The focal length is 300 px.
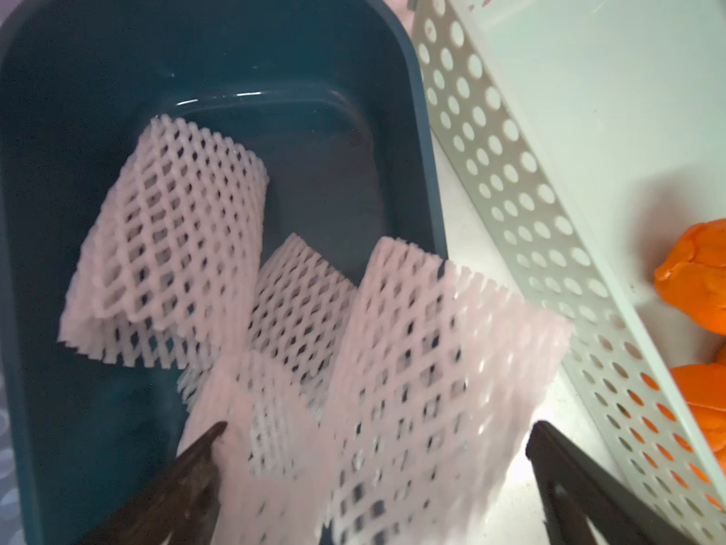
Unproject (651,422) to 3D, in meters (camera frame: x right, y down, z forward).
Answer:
(0.141, 0.069, 0.141)

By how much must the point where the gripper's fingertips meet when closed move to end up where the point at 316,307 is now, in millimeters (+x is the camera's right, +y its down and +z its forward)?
(-28, -33, 52)

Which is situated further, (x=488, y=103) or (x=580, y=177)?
(x=580, y=177)

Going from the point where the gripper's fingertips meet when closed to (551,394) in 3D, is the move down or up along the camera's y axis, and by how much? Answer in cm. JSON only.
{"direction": "down", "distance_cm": 2.5}

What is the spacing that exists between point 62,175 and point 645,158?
33.0 centimetres

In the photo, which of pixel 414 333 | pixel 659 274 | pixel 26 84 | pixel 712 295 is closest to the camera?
pixel 414 333

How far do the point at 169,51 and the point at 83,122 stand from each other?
1.97 inches

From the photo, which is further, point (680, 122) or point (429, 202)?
point (680, 122)

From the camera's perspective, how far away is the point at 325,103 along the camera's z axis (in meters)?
0.181

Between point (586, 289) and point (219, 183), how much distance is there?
0.175 meters

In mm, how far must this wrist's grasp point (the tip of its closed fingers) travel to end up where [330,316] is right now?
62

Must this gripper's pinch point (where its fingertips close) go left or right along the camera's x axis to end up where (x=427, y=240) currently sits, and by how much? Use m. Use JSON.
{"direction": "right", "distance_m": 0.023}

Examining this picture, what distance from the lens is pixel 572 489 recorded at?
73 millimetres

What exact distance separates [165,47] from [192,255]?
97 mm

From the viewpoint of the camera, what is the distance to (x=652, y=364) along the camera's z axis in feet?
0.370

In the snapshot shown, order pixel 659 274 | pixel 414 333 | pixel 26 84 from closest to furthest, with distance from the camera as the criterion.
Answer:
1. pixel 414 333
2. pixel 26 84
3. pixel 659 274

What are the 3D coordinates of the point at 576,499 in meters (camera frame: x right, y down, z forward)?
(0.052, 0.052, 0.071)

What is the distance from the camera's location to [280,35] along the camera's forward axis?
150 mm

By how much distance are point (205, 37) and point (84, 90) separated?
2.28 inches

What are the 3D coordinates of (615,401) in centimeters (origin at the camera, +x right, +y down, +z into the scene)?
(13.6, 6.5, 15.6)

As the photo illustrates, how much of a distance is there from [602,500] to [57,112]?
0.734 ft

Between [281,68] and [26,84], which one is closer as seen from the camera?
[26,84]

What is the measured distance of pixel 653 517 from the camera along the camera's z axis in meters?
0.058

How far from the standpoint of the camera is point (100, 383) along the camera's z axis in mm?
143

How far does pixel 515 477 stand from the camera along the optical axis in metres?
0.189

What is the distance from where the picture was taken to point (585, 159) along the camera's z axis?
0.193 m

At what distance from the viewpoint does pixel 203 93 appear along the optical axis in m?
0.173
